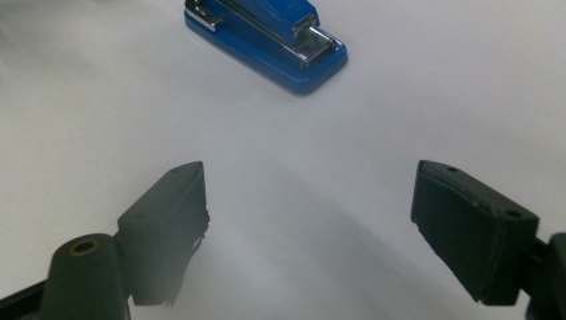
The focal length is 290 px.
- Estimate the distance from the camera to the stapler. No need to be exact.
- around 19 cm
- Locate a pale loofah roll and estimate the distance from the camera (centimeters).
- not in frame
